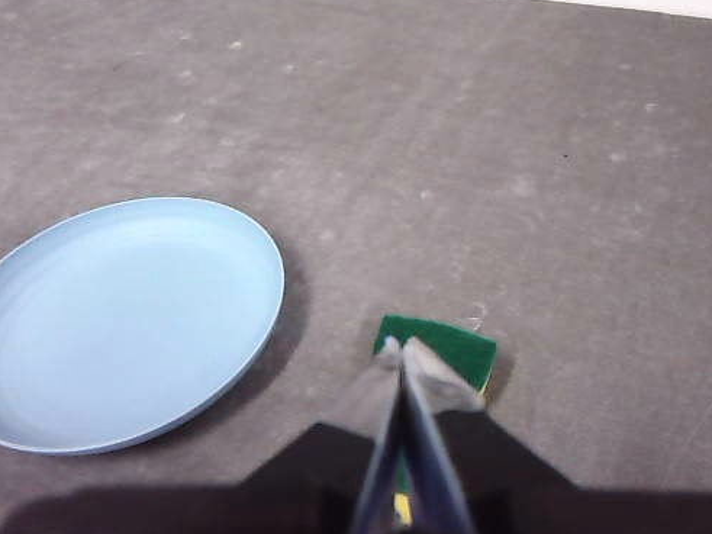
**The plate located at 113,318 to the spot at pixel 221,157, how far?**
My estimate is 0.181 meters.

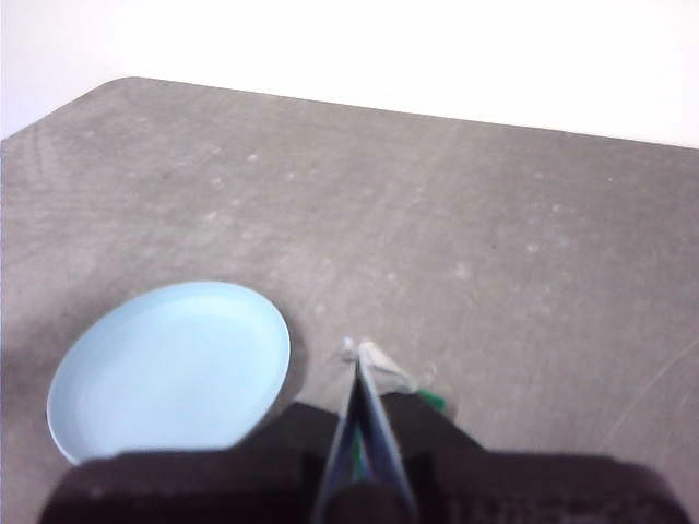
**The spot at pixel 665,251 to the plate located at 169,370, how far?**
My estimate is 0.513 meters.

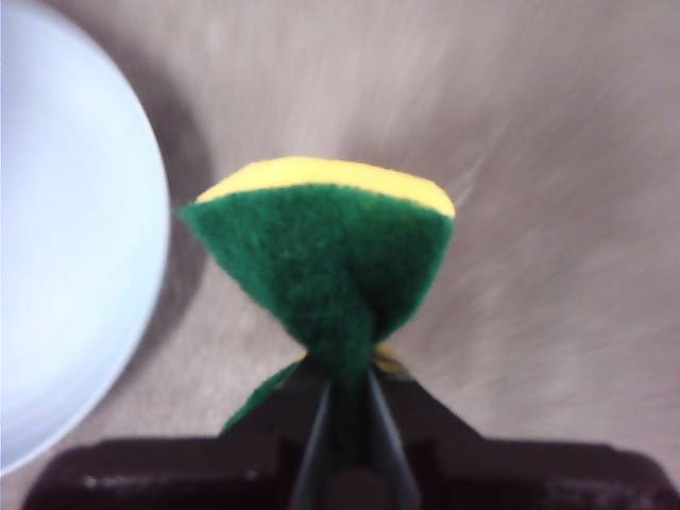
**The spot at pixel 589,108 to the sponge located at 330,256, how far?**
My estimate is 0.160 meters.

